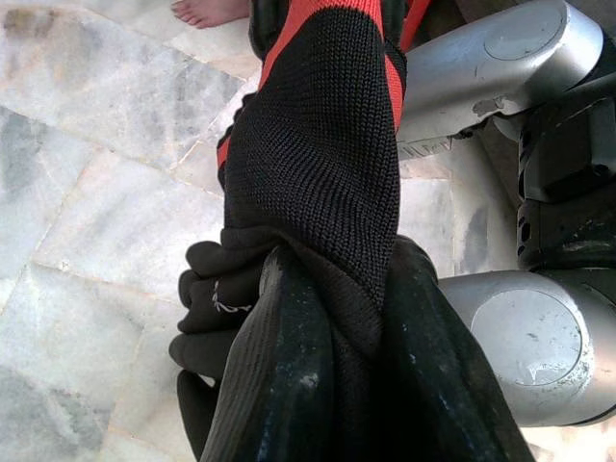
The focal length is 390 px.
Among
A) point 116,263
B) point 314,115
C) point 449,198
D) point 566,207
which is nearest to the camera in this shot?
point 314,115

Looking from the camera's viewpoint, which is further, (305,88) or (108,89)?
(108,89)

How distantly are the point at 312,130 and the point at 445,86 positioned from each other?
0.816 feet

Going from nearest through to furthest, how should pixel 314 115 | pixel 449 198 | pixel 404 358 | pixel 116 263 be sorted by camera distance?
pixel 404 358 → pixel 314 115 → pixel 116 263 → pixel 449 198

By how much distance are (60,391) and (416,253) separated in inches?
32.31

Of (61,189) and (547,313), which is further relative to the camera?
(61,189)

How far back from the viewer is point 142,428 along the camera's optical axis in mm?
705

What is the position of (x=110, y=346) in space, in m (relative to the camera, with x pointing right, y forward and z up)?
(-0.382, 0.724, -0.221)

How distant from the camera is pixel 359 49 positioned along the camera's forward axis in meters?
0.079

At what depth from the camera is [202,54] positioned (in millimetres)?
968

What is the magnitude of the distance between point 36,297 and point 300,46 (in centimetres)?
82.0

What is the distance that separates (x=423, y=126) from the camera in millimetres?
328

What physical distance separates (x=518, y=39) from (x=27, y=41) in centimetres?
100.8

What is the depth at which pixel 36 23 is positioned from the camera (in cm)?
86.5

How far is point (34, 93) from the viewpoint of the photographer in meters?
0.819

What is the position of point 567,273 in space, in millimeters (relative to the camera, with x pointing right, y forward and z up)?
(148, 224, -26)

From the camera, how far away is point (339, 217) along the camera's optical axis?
6.9 cm

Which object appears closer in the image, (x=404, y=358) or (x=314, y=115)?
(x=404, y=358)

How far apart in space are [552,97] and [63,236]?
0.826 metres

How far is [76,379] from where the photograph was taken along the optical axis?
694 millimetres

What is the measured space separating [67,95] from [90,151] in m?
0.142

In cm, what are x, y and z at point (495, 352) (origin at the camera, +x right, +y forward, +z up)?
(9.3, 19.7, -6.3)

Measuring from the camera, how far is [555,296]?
0.199m
